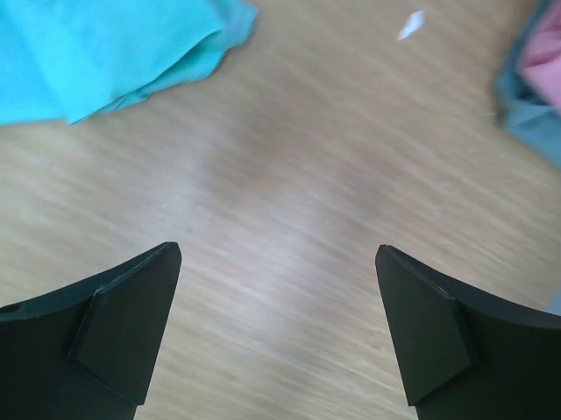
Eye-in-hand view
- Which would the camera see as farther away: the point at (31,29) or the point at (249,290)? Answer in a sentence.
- The farther one is the point at (249,290).
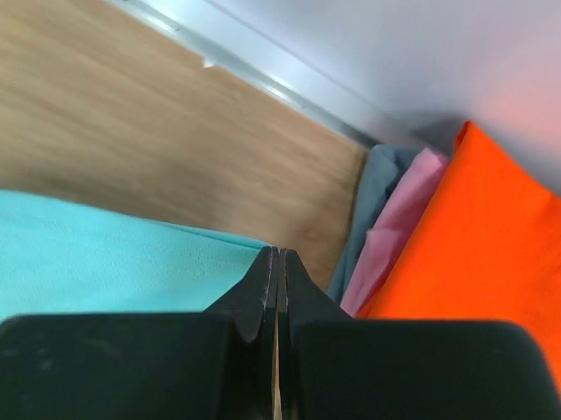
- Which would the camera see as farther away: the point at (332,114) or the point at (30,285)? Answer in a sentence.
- The farther one is the point at (332,114).
